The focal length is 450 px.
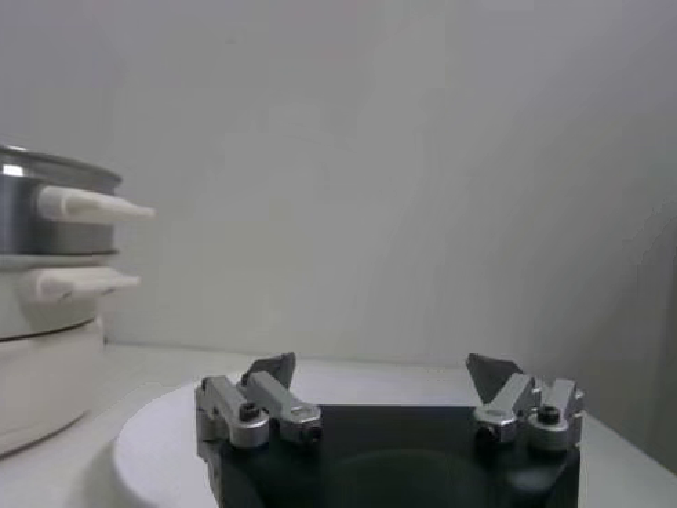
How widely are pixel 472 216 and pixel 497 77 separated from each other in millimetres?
209

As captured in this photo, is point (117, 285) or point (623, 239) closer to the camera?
point (117, 285)

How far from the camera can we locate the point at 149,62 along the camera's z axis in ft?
2.21

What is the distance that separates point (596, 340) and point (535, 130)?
344 millimetres

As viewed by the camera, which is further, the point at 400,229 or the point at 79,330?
the point at 400,229

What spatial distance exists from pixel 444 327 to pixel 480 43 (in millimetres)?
431

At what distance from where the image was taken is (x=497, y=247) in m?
0.68

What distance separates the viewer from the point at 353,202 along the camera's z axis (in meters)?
0.68

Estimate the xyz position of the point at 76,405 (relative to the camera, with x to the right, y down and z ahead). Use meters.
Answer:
(-0.224, 0.129, 0.395)

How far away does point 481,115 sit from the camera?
669 millimetres

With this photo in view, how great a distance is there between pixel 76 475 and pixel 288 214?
1.410 ft

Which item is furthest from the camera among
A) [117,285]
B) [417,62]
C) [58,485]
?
[417,62]

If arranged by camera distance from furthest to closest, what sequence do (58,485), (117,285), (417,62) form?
(417,62) > (117,285) > (58,485)

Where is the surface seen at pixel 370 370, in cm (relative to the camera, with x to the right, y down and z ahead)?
(4.6, 16.7, 64.4)

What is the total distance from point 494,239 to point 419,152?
17.5 cm

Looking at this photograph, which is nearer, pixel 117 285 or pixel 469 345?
pixel 117 285

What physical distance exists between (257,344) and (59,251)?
0.38 metres

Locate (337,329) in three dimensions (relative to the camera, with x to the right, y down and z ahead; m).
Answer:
(-0.001, 0.115, 0.692)

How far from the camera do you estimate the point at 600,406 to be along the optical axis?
0.70 metres

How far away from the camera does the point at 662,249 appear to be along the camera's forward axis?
2.239 ft

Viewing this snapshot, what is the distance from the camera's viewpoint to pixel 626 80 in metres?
0.66

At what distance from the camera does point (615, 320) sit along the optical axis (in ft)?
2.27

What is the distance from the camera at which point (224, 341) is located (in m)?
0.69
